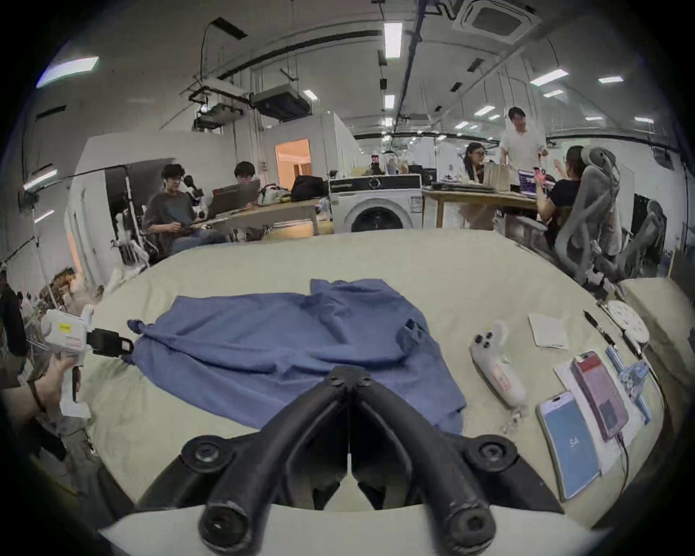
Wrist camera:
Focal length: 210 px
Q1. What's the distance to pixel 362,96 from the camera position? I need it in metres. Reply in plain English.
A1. Seen from the camera, pixel 362,96 lies at a depth of 5.74 m.

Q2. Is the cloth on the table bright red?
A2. No, it's blue.

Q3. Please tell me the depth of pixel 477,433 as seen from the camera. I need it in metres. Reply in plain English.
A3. The estimated depth of pixel 477,433 from the camera is 0.16 m.

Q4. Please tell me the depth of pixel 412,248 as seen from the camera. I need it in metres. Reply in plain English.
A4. Seen from the camera, pixel 412,248 lies at a depth of 0.72 m.

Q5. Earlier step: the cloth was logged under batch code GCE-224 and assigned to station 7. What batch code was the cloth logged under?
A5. GCE-224

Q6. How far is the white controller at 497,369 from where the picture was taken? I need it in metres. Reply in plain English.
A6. Seen from the camera, the white controller at 497,369 lies at a depth of 0.20 m.

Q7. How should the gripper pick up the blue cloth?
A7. Pinch a raised fold or edge gently and lift it slowly so it doesn't snag.

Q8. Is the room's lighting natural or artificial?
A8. Artificial

